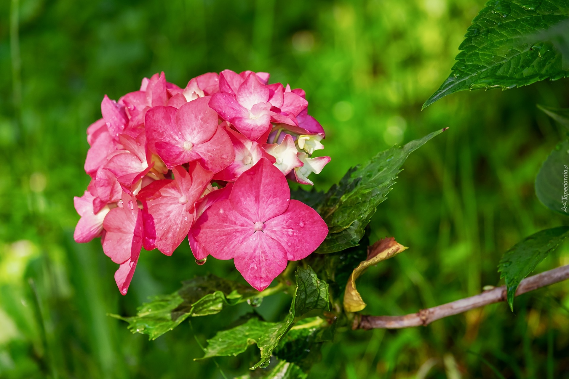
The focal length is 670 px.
The magenta pink flower at (260, 225) lies at roughly 25.7 cm from the camera.
To grasp the magenta pink flower at (260, 225), the gripper must open about 5.1 cm.
The z-distance from the camera to the brown dried leaf at (371, 260) is 26.7 cm.
